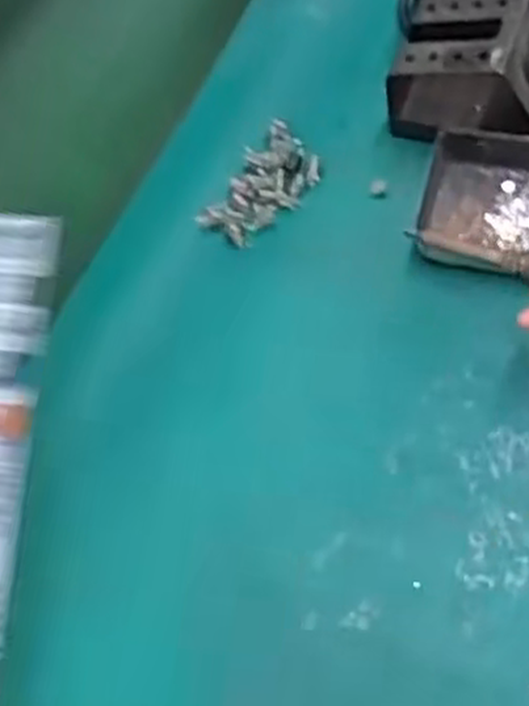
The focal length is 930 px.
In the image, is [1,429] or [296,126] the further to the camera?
[296,126]

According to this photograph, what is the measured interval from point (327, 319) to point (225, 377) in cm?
6.5

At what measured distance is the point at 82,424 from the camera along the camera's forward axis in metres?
0.52

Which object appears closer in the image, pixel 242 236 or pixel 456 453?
pixel 456 453

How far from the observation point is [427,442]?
0.48 metres

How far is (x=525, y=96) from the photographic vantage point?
1.649ft

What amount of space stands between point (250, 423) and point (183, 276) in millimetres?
97

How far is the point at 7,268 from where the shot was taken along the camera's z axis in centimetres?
41.6

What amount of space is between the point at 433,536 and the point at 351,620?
57 mm

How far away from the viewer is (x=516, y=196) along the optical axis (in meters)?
0.53

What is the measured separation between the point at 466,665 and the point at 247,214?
278 mm

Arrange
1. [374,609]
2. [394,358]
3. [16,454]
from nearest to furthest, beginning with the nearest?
[16,454], [374,609], [394,358]

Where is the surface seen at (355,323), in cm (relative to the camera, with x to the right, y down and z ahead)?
(5.1, -1.7, 52.1)

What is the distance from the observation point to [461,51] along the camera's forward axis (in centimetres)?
50.6

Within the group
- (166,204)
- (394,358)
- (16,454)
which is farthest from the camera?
(166,204)

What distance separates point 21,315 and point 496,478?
9.44 inches

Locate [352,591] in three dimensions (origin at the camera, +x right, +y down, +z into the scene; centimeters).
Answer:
(4.3, 11.6, 45.7)

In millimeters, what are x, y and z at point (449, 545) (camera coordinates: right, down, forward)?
(91, 94, 455)

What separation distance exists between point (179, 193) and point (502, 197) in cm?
19.2

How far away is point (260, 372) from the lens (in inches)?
20.36

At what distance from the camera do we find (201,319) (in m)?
0.53

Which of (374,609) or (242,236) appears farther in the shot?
(242,236)

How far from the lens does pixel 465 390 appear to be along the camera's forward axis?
1.595 ft
